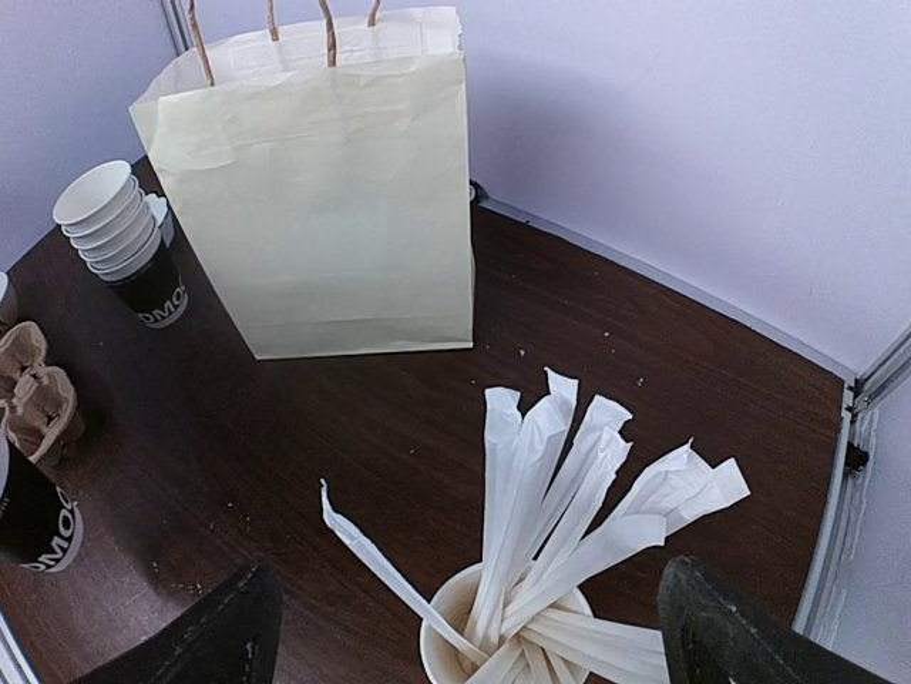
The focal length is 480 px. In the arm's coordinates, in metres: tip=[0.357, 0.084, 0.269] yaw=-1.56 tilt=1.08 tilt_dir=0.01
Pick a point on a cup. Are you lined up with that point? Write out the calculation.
Cup: pixel (453, 602)
Going straight down, the gripper lands at: (469, 637)
Error right in the picture ≈ -0.008 m
Error up in the picture ≈ 0.019 m
Picture right, in the arm's axes = (cos(yaw), sin(yaw)) = (cos(-1.56), sin(-1.56)) = (0.011, -1.000)
Picture up, in the arm's axes = (-sin(yaw), cos(yaw)) = (1.000, 0.011)
Move = error right * picture right + error up * picture up = -0.008 * (0.011, -1.000) + 0.019 * (1.000, 0.011) = (0.019, 0.008) m
Goal = tip + move = (0.357, 0.084) + (0.019, 0.008) = (0.376, 0.092) m
Length of the move = sqrt(0.019^2 + 0.008^2) = 0.021 m
Lined up (within 0.02 m)? 0.021 >= 0.02, so no
